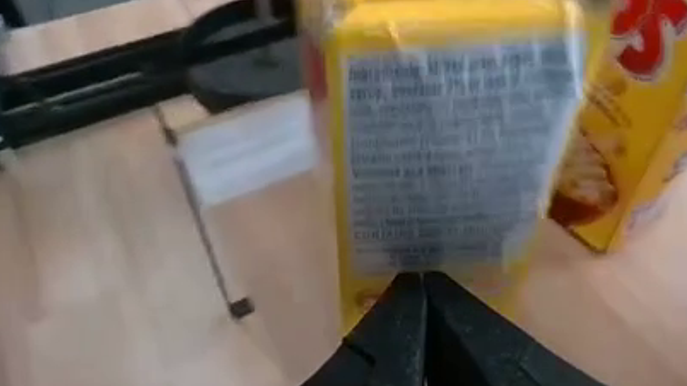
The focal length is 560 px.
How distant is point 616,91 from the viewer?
0.154 meters

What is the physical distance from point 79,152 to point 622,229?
1.350 ft

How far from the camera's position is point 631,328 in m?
0.169

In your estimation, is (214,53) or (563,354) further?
(214,53)

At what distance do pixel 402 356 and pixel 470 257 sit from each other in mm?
40

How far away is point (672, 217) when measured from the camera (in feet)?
0.648

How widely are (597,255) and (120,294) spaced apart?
0.292 metres

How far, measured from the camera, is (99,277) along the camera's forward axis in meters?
0.371

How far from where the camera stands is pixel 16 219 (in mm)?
408

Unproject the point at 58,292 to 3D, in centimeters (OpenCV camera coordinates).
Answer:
(-18.2, 6.4, 36.4)

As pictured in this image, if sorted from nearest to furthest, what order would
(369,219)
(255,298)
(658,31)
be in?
(369,219) → (658,31) → (255,298)

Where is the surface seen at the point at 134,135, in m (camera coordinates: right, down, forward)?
(-0.170, -0.047, 0.464)

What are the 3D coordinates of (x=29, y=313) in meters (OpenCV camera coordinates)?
(-0.195, 0.075, 0.355)

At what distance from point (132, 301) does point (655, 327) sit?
0.300m

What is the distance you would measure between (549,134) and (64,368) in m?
0.330

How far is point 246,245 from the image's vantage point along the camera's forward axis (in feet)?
0.652

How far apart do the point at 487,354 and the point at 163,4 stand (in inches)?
24.34

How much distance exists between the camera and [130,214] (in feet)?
1.339

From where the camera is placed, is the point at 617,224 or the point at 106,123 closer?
the point at 617,224

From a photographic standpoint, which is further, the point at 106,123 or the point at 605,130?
the point at 106,123

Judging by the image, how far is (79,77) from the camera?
494mm

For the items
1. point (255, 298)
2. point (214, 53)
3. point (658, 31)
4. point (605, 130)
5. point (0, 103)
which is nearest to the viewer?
point (658, 31)

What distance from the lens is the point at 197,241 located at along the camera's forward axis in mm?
389
